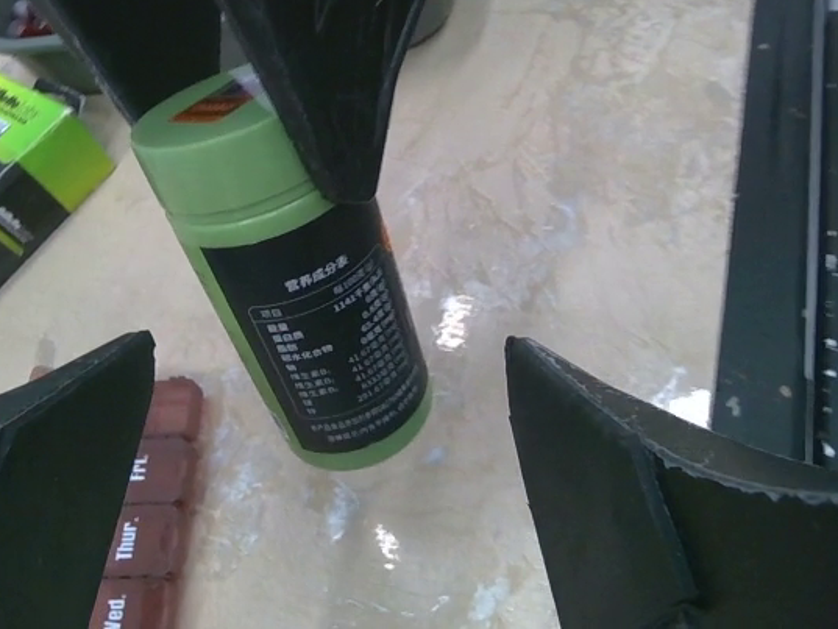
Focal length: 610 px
Do you know how far the fingertips are from the round green lid at [214, 149], in inches? A rough figure will do.
approximately 2 inches

How long is a straight line from the fingertips to the green pill bottle at [294, 266], in inches? A rough figure will do.
approximately 1 inch

